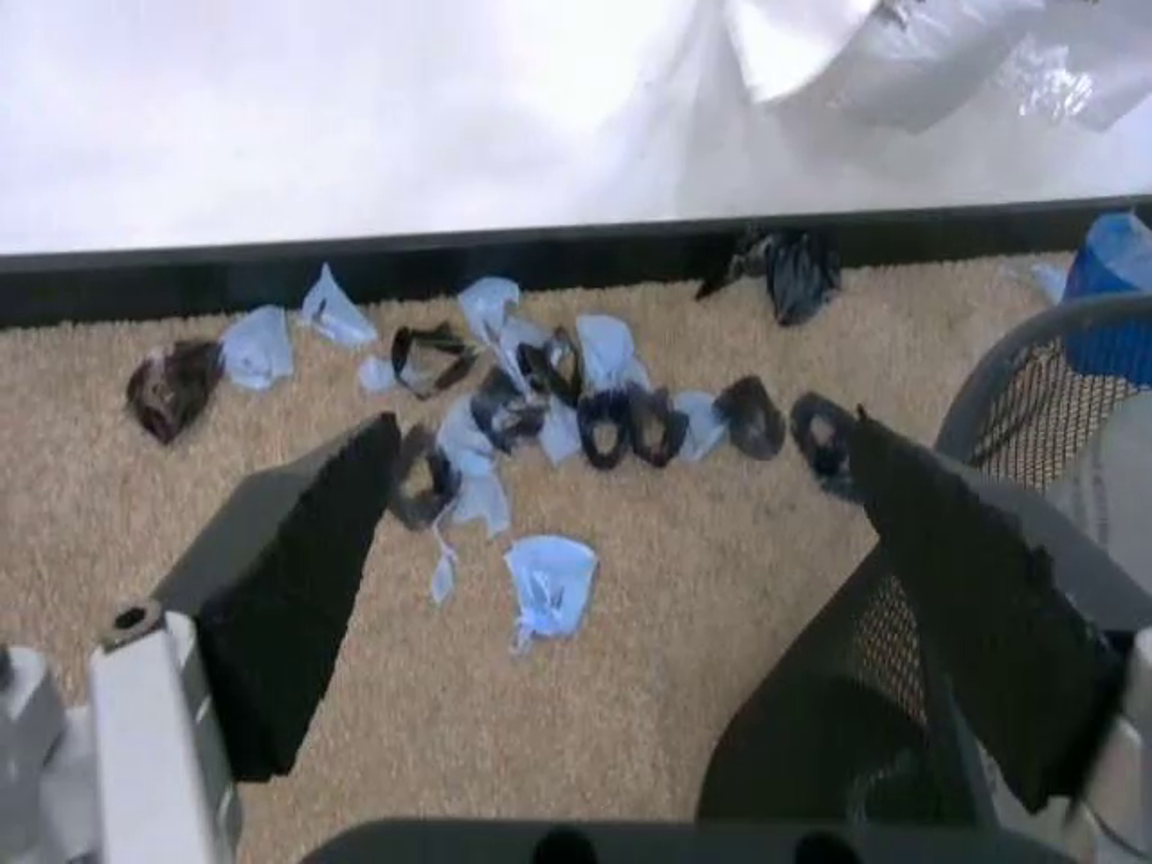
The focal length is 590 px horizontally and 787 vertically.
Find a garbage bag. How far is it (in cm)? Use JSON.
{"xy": [330, 314], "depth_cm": 46.1}
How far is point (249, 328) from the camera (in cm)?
45.4
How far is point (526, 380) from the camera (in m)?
0.466
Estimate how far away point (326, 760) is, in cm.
35.1
